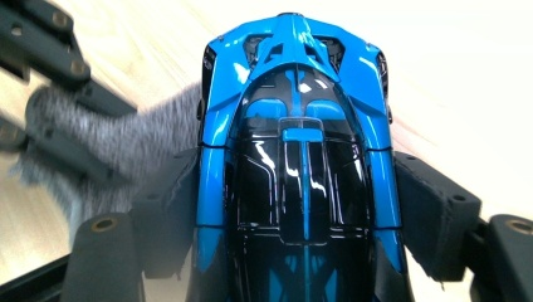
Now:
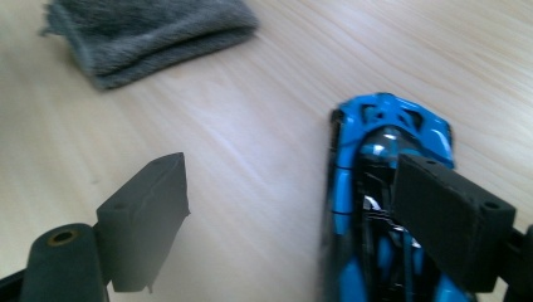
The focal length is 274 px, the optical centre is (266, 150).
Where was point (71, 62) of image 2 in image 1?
hidden
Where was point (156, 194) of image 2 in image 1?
on the gripper
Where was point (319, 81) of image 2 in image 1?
hidden
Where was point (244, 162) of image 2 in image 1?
hidden
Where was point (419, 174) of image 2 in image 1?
on the gripper
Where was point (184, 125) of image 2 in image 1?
hidden
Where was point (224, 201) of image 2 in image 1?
hidden
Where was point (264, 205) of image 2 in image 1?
hidden
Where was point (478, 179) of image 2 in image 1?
hidden
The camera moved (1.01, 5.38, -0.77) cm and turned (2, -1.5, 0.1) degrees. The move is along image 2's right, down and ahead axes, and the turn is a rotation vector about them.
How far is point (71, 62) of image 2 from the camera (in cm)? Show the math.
Match in image 1: hidden, so can't triangulate
Estimated depth ≈ 22.7 cm
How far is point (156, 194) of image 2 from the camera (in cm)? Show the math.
Match in image 1: it moves with the camera, so can't triangulate
Estimated depth ≈ 7.5 cm
